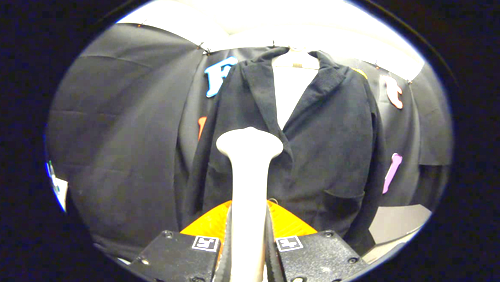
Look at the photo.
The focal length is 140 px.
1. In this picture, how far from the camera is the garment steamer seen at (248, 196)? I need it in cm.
11.4 cm
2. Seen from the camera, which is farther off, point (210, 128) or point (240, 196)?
point (210, 128)
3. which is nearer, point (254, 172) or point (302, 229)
point (302, 229)
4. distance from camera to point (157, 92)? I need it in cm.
62.8 cm
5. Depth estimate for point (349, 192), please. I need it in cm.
18.7 cm
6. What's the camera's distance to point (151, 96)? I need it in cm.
60.0 cm
